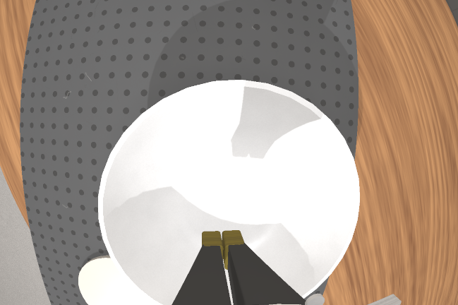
[request] Up or down in the image to point at the bowl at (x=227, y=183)?
[reply] up
[request] How much should the hand move in the plane at right angles to the fingers to point right at the coaster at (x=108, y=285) in millimetres?
[reply] 88 left and 69 down
[request] How far should the hand move laterally to line up with the bowl in millimetres?
[reply] 6 right
[request] Must the end effector translate rightward to align with point (x=323, y=99)? (yes/no)
[reply] Yes
[request] Along the gripper's pointing direction, would point (x=323, y=99) lie beyond a 10 millimeters advance? (yes/no)
[reply] Yes
